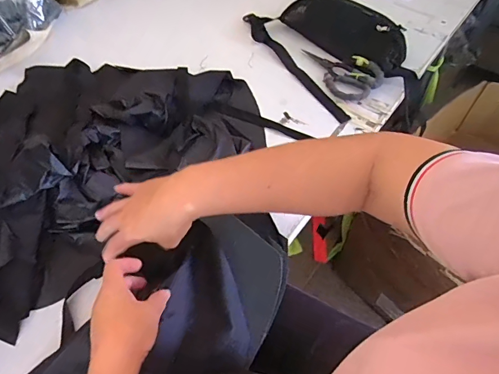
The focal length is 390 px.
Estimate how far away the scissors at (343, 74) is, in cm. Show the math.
Opposite edges: (302, 51), (384, 78)
Real size parallel to the image plane ≈ 17.2 cm
Size in the image = √((384 − 302)² + (78 − 51)²) = 86 px
Distance from the camera = focal length × real size ÷ size in the image = 390 × 17.2 ÷ 86 = 78.0 cm
